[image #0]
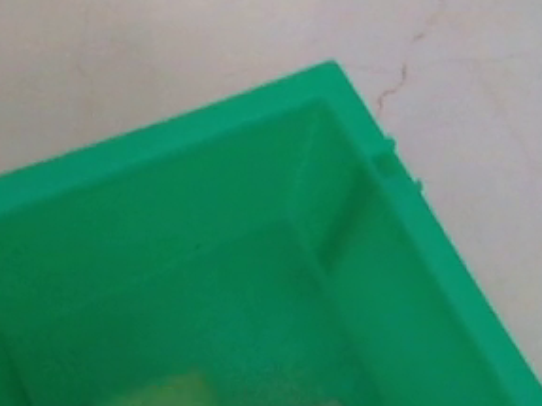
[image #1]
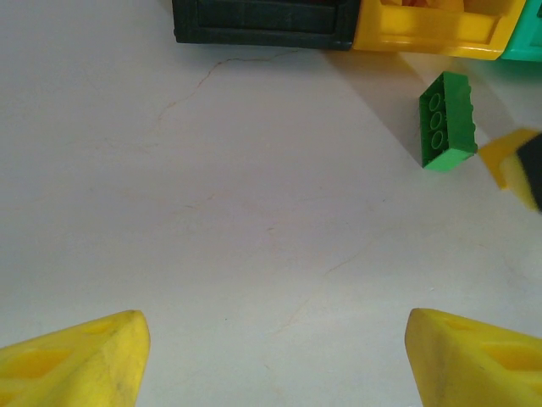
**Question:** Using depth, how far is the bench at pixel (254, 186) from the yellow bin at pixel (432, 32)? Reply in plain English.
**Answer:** The distance is about 16.9cm.

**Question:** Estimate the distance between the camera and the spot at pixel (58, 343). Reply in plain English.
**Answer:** It's about 7.2cm away.

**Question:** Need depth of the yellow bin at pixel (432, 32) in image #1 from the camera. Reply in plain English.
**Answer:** The depth is 23.5cm.

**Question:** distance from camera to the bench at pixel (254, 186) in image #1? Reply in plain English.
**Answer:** The bench at pixel (254, 186) in image #1 sits about 21.8cm away.

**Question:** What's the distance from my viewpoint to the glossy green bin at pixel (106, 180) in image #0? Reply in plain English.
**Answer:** It's roughly 18.5cm from the lens.

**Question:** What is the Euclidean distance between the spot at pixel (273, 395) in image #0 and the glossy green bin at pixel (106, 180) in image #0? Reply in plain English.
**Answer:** They're about 9.5cm apart.

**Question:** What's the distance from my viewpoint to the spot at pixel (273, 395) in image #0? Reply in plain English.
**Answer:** About 24.0cm.

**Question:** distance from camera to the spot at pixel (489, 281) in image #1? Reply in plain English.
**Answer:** 22.3cm from the camera.

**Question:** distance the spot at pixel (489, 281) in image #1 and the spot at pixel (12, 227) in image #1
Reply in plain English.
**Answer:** Somewhere around 29.9cm.

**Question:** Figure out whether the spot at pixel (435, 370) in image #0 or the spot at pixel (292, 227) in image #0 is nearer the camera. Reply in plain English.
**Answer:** I'd say the spot at pixel (435, 370) in image #0.

